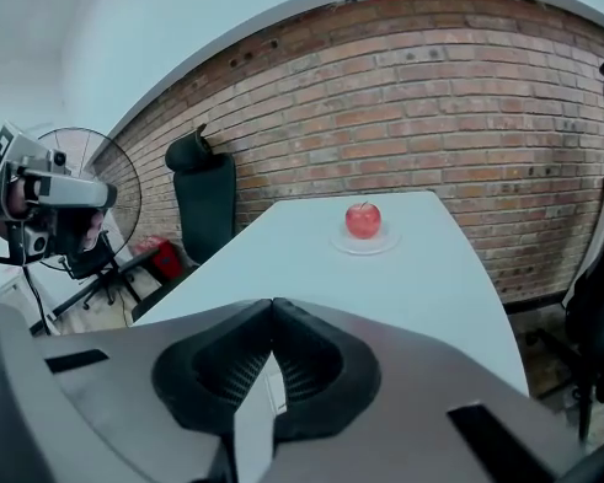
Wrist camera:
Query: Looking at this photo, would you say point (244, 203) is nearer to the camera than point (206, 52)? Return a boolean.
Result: false
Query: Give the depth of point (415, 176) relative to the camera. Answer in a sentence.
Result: That's 0.61 meters.
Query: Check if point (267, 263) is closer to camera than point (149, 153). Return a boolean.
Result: true
